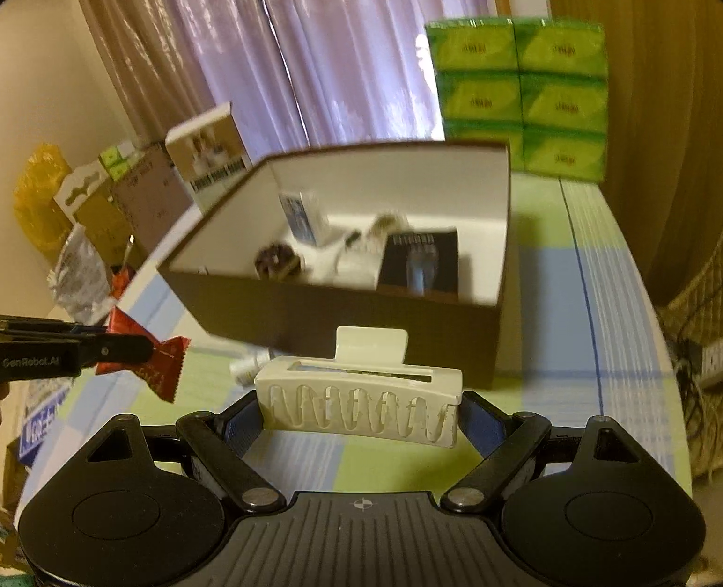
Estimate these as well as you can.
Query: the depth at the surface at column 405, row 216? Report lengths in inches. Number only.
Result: 18.8
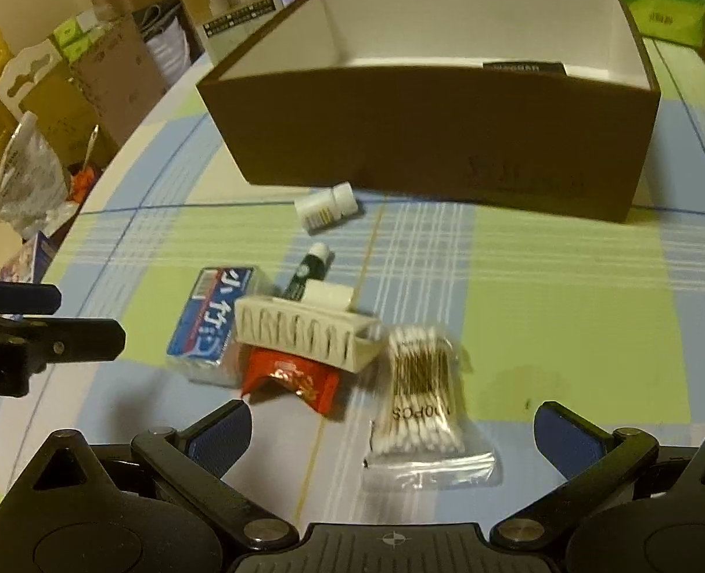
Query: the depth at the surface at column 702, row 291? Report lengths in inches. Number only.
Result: 9.1
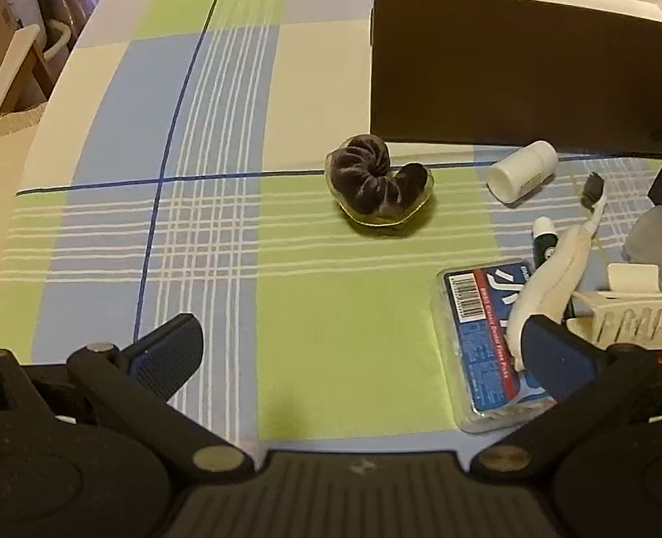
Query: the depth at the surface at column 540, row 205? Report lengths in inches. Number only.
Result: 11.9
